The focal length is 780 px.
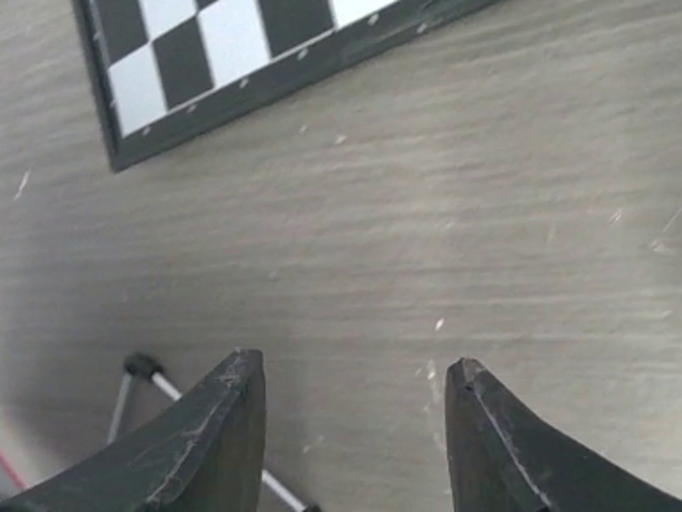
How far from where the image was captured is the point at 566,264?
0.929 feet

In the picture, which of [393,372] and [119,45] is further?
[119,45]

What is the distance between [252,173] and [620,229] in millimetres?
178

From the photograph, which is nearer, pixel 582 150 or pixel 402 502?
pixel 582 150

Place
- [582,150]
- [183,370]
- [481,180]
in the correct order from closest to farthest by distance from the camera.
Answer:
1. [582,150]
2. [481,180]
3. [183,370]

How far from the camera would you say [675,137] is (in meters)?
0.254

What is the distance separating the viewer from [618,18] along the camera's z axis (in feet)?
0.855

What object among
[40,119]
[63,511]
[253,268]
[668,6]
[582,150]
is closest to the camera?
[63,511]

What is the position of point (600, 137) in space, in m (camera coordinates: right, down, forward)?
(0.091, -0.041, 0.269)

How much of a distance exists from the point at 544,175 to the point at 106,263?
0.272 meters

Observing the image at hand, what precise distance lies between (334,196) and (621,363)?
5.56 inches

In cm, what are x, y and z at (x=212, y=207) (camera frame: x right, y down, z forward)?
(-6.4, -2.4, 39.4)

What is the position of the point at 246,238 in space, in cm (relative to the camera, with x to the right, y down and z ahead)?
(-4.5, -0.8, 38.1)

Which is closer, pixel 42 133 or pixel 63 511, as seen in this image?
pixel 63 511

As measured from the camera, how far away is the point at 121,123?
398 millimetres

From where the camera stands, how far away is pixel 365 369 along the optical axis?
0.346m

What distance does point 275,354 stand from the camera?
1.244 ft

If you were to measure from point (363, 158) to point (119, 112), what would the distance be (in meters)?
0.141

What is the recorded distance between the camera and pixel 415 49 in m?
0.311

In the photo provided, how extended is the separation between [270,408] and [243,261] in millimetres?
74

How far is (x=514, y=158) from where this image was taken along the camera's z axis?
29.0 cm

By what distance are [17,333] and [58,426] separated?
7.0 centimetres

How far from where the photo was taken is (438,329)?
320mm
